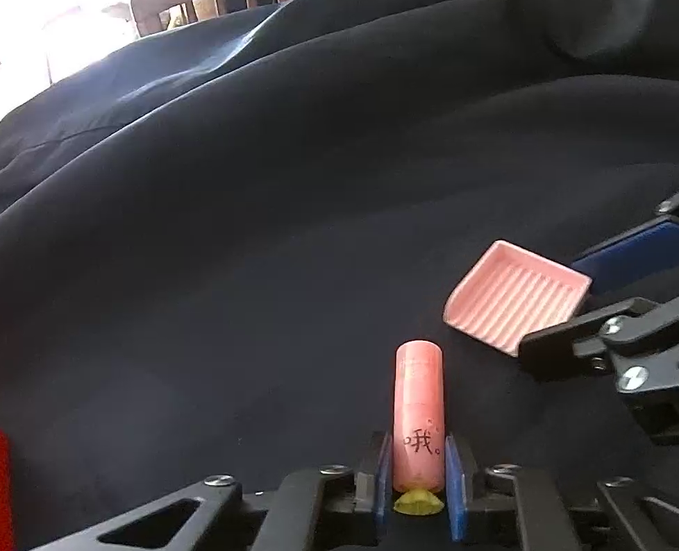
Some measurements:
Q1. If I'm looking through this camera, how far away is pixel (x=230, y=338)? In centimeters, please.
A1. 21.0 cm

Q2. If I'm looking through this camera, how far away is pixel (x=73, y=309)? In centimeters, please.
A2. 23.2 cm

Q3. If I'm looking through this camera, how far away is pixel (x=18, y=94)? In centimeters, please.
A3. 288.0 cm

